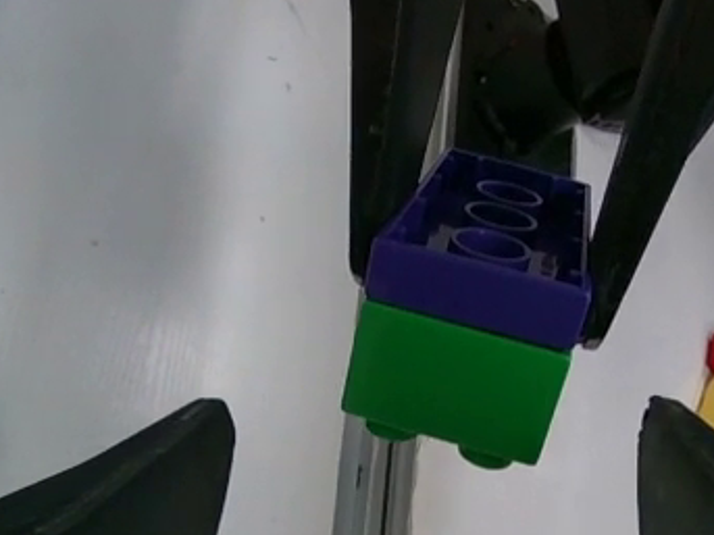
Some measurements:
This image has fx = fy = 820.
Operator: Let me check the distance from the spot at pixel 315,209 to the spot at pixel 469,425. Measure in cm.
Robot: 31.2
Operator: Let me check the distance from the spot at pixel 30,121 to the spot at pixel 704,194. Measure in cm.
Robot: 57.4
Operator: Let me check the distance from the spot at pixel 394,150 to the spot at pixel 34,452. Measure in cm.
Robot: 24.2
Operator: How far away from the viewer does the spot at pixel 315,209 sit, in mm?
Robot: 429
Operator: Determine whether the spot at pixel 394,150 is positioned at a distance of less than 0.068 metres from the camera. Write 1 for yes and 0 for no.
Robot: 0
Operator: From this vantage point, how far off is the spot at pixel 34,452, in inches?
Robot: 12.3
